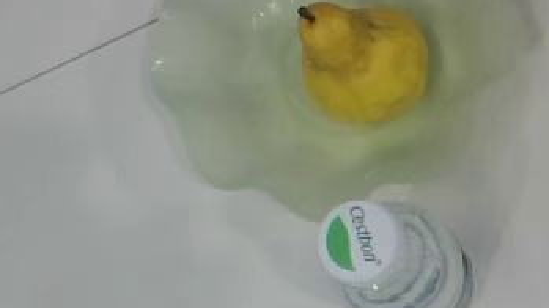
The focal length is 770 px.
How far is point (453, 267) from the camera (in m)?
0.34
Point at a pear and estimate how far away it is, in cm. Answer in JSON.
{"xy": [364, 58], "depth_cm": 41.7}
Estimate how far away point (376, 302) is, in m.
0.31
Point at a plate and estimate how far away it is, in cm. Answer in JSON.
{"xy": [216, 107], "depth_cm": 47.1}
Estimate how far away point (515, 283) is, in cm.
43.9
